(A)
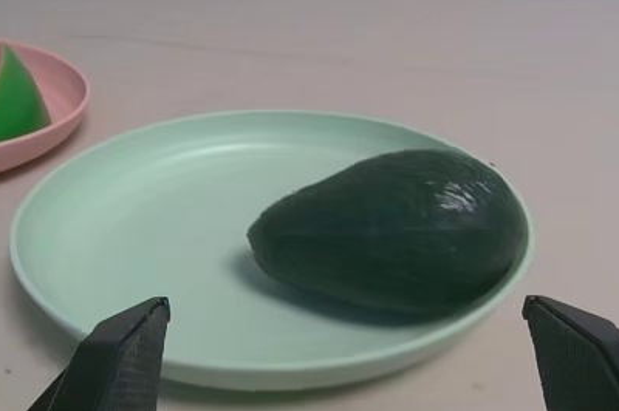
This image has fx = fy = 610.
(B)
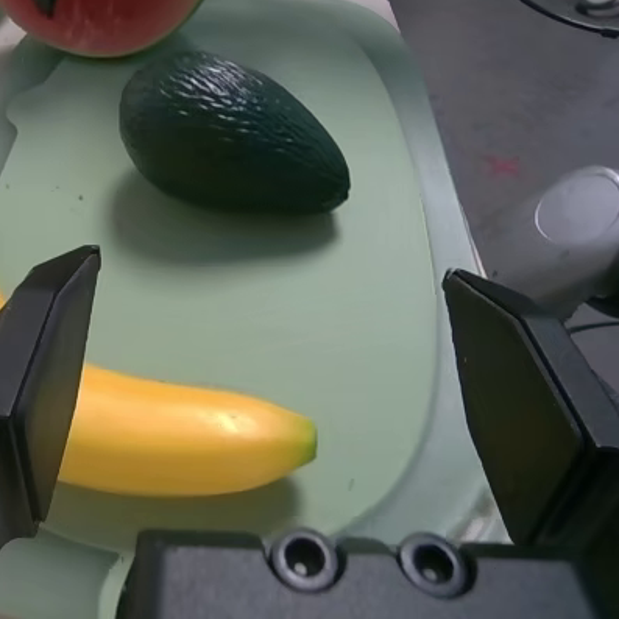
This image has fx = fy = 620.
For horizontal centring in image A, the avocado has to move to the left.
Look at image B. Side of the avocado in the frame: left.
